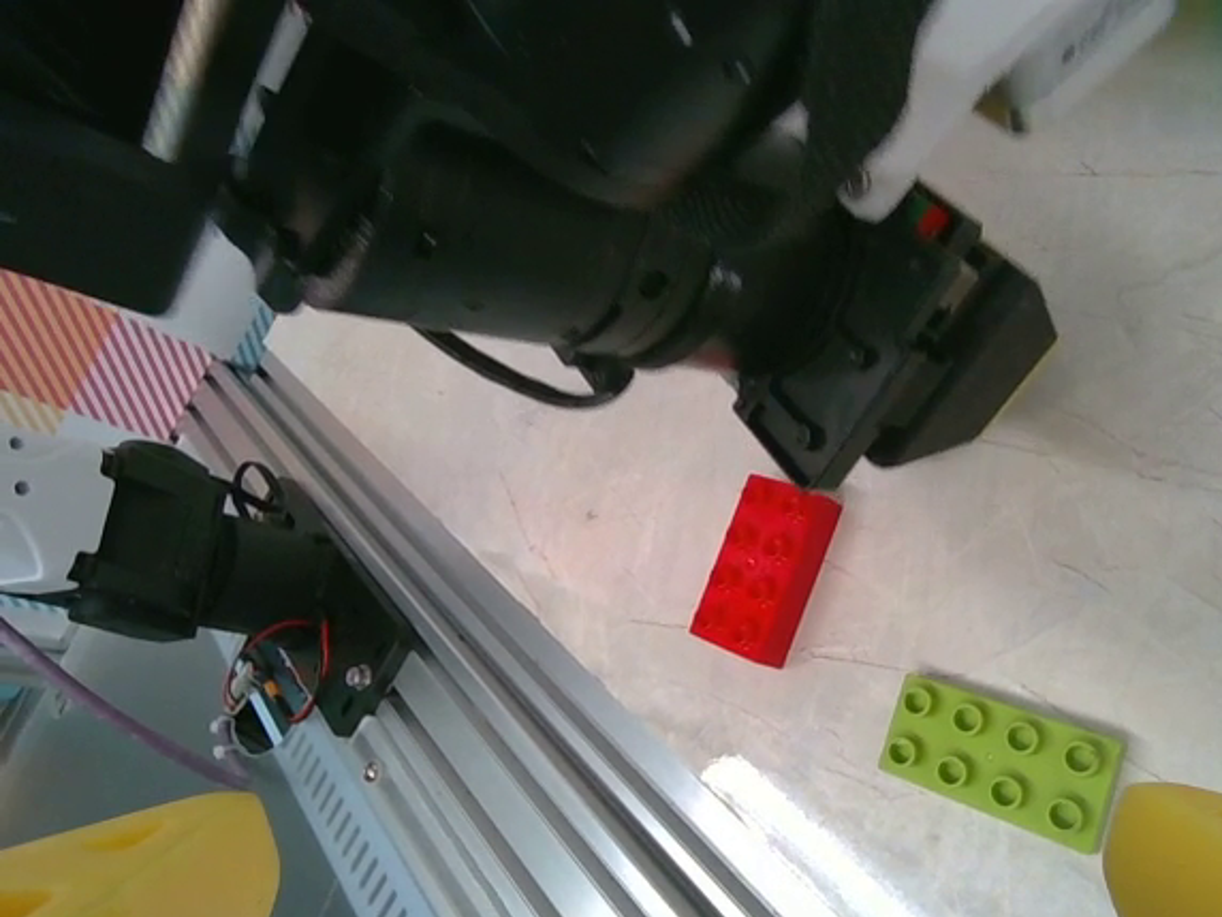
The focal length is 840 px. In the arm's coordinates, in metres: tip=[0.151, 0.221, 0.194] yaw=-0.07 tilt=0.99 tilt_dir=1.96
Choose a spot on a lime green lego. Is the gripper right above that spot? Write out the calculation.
Lime green lego: at (1022, 768)
Going straight down, the gripper lands at: (1049, 843)
Offset right in the image ≈ -0.004 m
Offset up in the image ≈ 0.021 m
Image right, in the arm's axes = (cos(yaw), sin(yaw)) = (cos(-0.07), sin(-0.07)) = (0.998, -0.070)
Image up, in the arm's axes = (-sin(yaw), cos(yaw)) = (0.070, 0.998)
Move = offset right × image right + offset up × image up = -0.004 × (0.998, -0.070) + 0.021 × (0.070, 0.998) = (-0.003, 0.021) m
Goal = tip + move = (0.151, 0.221) + (-0.003, 0.021) = (0.148, 0.242) m
Distance to move = √((-0.003)² + 0.021²) = 0.021 m
Lined up (within 0.02 m)? 0.021 ≥ 0.02, so no
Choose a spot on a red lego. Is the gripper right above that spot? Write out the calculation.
Red lego: at (780, 529)
Going straight down, the gripper lands at: (1049, 843)
Offset right in the image ≈ -0.072 m
Offset up in the image ≈ 0.106 m
Image right, in the arm's axes = (cos(yaw), sin(yaw)) = (cos(-0.07), sin(-0.07)) = (0.998, -0.070)
Image up, in the arm's axes = (-sin(yaw), cos(yaw)) = (0.070, 0.998)
Move = offset right × image right + offset up × image up = -0.072 × (0.998, -0.070) + 0.106 × (0.070, 0.998) = (-0.064, 0.111) m
Goal = tip + move = (0.151, 0.221) + (-0.064, 0.111) = (0.087, 0.332) m
Distance to move = √((-0.064)² + 0.111²) = 0.128 m
Lined up (within 0.02 m)? 0.128 ≥ 0.02, so no
